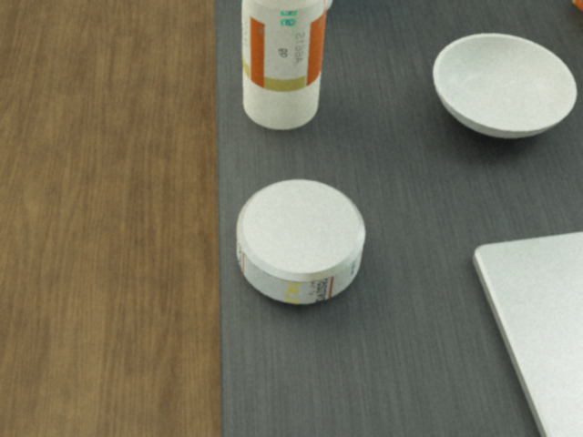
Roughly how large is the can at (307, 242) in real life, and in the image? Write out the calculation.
Actual size ≈ 8.2 cm
Edge pixels: (237, 242), (363, 242)
Apparent size = 363 − 237 = 126 px
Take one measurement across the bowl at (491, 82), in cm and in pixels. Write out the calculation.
Actual size ≈ 11.0 cm
Edge pixels: (433, 68), (573, 103)
Apparent size = √((573 − 433)² + (103 − 68)²) = 144 px
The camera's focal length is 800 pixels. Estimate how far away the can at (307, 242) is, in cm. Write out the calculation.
Depth = focal length × actual size / apparent size = 800 × 8.2 / 126 = 52.1 cm
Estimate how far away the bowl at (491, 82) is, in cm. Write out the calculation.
Depth = focal length × actual size / apparent size = 800 × 11.0 / 144 = 61.1 cm
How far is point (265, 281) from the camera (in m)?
0.517
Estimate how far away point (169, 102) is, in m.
1.750
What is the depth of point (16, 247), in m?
1.499
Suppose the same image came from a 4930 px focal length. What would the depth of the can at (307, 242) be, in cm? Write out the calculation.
Depth = focal length × actual size / apparent size = 4930 × 8.2 / 126 = 320.8 cm
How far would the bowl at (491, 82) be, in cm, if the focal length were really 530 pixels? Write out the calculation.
Depth = focal length × actual size / apparent size = 530 × 11.0 / 144 = 40.5 cm
